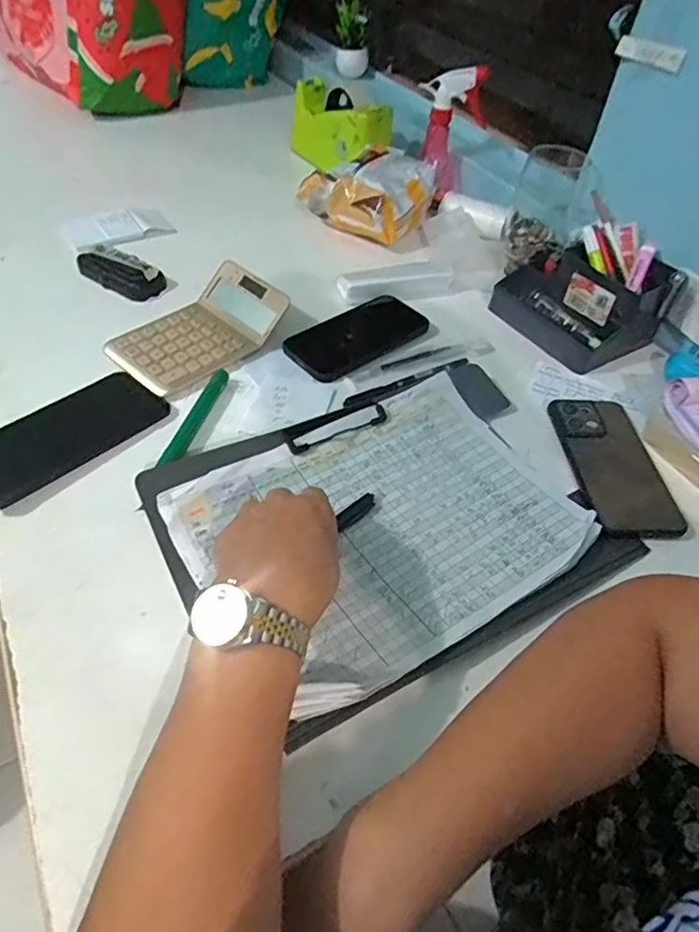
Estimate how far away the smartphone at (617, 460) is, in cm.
50.7
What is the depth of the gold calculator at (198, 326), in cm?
58.2
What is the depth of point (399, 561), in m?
0.44
